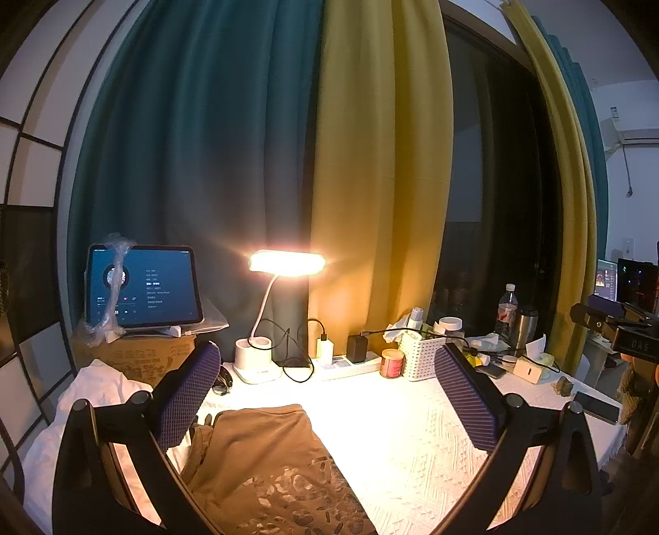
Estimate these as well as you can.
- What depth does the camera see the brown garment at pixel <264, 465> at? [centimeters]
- 26.8 cm
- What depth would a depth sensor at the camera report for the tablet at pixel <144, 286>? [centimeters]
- 38.8 cm
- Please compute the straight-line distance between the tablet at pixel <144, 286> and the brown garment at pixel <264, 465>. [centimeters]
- 37.4 cm
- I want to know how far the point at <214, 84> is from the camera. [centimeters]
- 40.3 cm
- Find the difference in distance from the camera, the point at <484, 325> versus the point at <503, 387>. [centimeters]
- 47.0 cm
